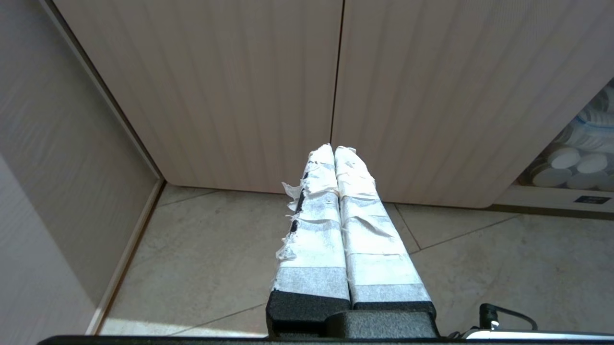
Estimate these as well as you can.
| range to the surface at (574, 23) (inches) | 16.5 |
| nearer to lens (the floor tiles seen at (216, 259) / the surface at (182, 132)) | surface at (182, 132) |
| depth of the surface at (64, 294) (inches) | 23.5 |
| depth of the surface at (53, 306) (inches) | 22.6 |
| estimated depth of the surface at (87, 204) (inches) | 24.5 |
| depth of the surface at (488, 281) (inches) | 29.8 |
